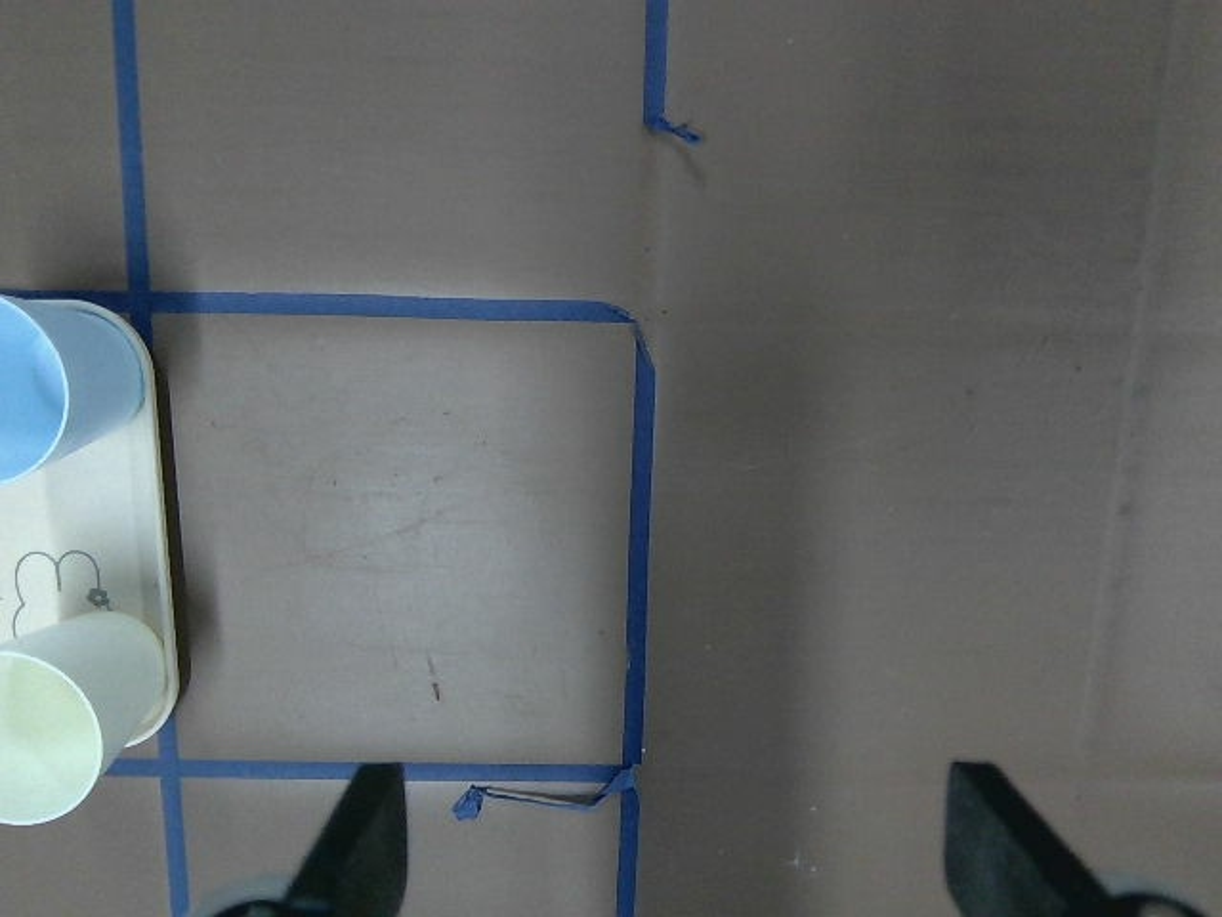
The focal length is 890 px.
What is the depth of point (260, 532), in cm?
43.8
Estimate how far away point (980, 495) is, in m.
0.442
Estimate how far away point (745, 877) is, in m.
0.475
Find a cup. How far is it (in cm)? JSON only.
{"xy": [83, 679], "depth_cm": 36.9}
